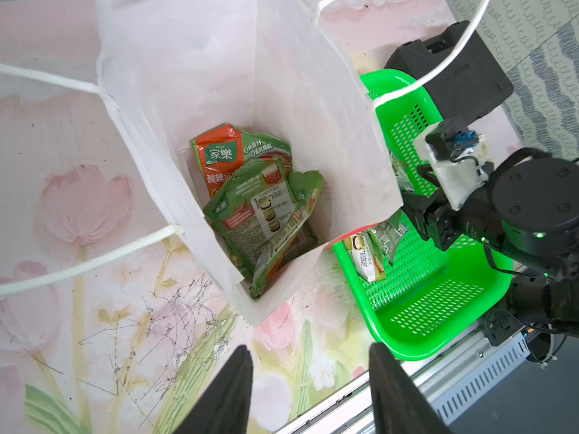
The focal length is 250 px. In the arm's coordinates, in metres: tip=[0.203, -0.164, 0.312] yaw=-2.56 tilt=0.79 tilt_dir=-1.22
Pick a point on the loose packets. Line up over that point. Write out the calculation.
Loose packets: pixel (368, 249)
Spot straight below the gripper: (265, 313)
Offset right in the image ≈ 0.119 m
Offset up in the image ≈ 0.076 m
Image right, in the arm's axes = (cos(yaw), sin(yaw)) = (cos(-2.56), sin(-2.56)) = (-0.836, -0.549)
Image up, in the arm's axes = (-sin(yaw), cos(yaw)) = (0.549, -0.836)
Move = offset right · image right + offset up · image up = 0.119 · (-0.836, -0.549) + 0.076 · (0.549, -0.836) = (-0.058, -0.129) m
Target = tip + move = (0.203, -0.164) + (-0.058, -0.129) = (0.145, -0.293) m
Distance to move = √((-0.058)² + (-0.129)²) = 0.141 m
Lined up before moving (within 0.02 m)? 0.141 ≥ 0.02, so no
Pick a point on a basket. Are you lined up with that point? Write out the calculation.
Basket: pixel (460, 308)
Spot straight below the gripper: (265, 313)
Offset right in the image ≈ 0.275 m
Offset up in the image ≈ 0.007 m
Image right, in the arm's axes = (cos(yaw), sin(yaw)) = (cos(-2.56), sin(-2.56)) = (-0.836, -0.549)
Image up, in the arm's axes = (-sin(yaw), cos(yaw)) = (0.549, -0.836)
Move = offset right · image right + offset up · image up = 0.275 · (-0.836, -0.549) + 0.007 · (0.549, -0.836) = (-0.226, -0.157) m
Target = tip + move = (0.203, -0.164) + (-0.226, -0.157) = (-0.023, -0.321) m
Distance to move = √((-0.226)² + (-0.157)²) = 0.275 m
Lined up (within 0.02 m)? 0.275 ≥ 0.02, so no
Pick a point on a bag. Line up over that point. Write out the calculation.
Bag: pixel (298, 96)
Spot straight below the gripper: (265, 313)
Offset right in the image ≈ 0.011 m
Offset up in the image ≈ 0.200 m
Image right, in the arm's axes = (cos(yaw), sin(yaw)) = (cos(-2.56), sin(-2.56)) = (-0.836, -0.549)
Image up, in the arm's axes = (-sin(yaw), cos(yaw)) = (0.549, -0.836)
Move = offset right · image right + offset up · image up = 0.011 · (-0.836, -0.549) + 0.200 · (0.549, -0.836) = (0.101, -0.173) m
Target = tip + move = (0.203, -0.164) + (0.101, -0.173) = (0.304, -0.337) m
Distance to move = √(0.101² + (-0.173)²) = 0.200 m
Lined up before moving (within 0.02 m)? 0.200 ≥ 0.02, so no
